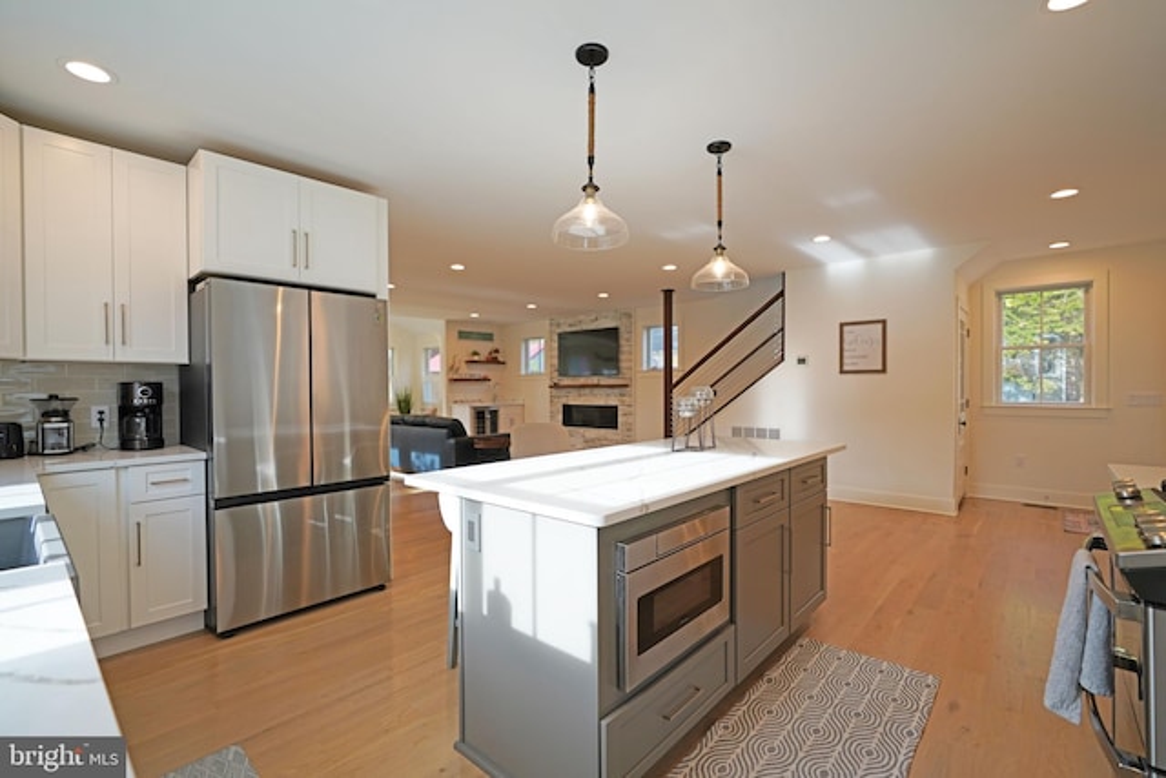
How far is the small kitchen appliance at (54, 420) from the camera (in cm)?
262.7
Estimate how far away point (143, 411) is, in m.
2.814
